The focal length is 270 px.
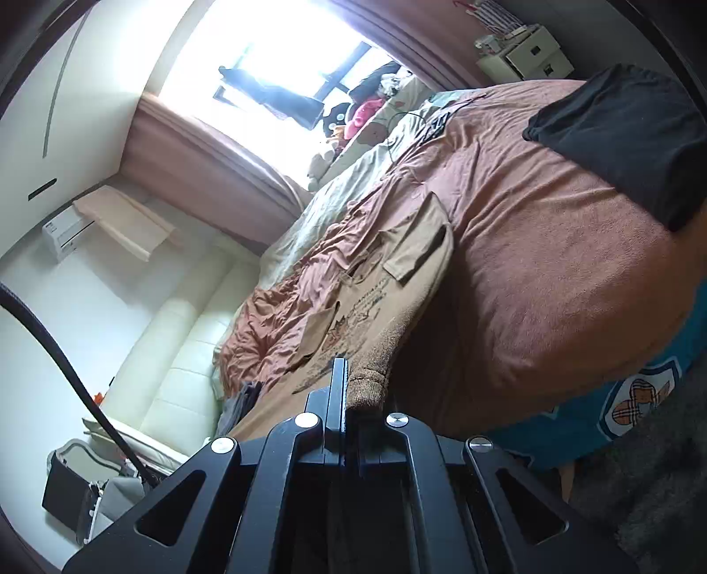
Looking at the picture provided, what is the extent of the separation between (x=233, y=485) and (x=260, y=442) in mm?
18

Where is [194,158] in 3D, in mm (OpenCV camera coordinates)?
(-1038, -950, 1516)

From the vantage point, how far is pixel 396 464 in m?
0.07

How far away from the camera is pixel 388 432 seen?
0.08 metres

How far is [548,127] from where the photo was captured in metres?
0.22

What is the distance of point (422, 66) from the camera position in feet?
4.13

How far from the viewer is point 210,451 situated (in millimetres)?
65

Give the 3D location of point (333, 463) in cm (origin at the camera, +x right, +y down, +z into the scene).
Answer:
(-0.4, 4.8, 7.1)

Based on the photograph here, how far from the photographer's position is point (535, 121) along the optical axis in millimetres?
252

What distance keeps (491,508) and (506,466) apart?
0.055 ft

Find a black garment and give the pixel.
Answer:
[627, 137]

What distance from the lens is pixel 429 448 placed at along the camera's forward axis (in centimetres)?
7.0

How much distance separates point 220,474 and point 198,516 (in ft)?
0.05

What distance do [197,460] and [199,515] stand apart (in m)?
0.02

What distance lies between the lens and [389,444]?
3.14 inches
